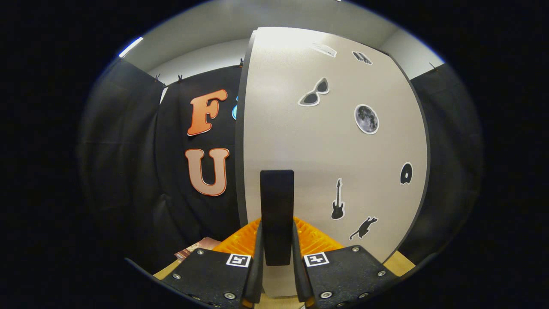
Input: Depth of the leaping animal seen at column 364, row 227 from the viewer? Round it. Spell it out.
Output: Six inches.
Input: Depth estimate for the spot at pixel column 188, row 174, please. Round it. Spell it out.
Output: Twenty-eight inches.
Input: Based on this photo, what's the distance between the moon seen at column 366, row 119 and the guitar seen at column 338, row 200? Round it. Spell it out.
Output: Five inches.
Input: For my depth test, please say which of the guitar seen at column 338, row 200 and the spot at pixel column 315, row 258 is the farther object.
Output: The guitar seen at column 338, row 200.
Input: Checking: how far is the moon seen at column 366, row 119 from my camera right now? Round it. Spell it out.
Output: Six inches.
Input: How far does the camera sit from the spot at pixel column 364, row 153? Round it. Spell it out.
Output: Six inches.
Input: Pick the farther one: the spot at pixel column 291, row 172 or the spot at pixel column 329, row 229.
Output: The spot at pixel column 329, row 229.
